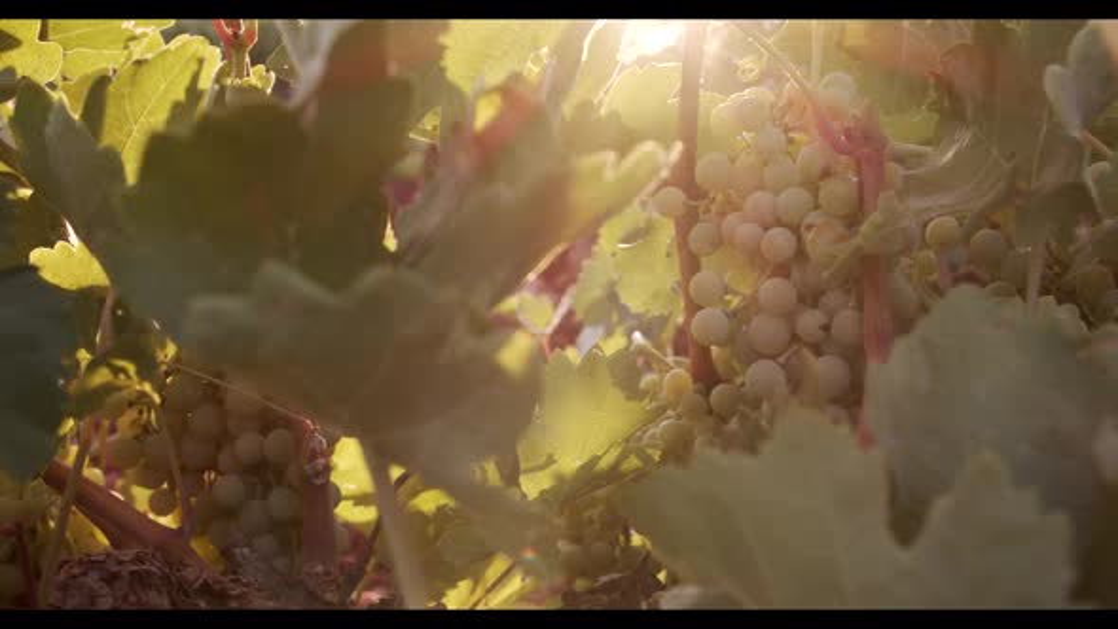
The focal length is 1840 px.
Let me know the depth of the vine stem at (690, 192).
Approx. 76 centimeters

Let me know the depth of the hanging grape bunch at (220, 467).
Approx. 79 centimeters

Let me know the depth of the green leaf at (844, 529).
Approx. 52 centimeters

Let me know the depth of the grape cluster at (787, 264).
Approx. 75 centimeters

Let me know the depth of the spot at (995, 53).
Approx. 72 centimeters

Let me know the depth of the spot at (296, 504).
Approx. 78 centimeters

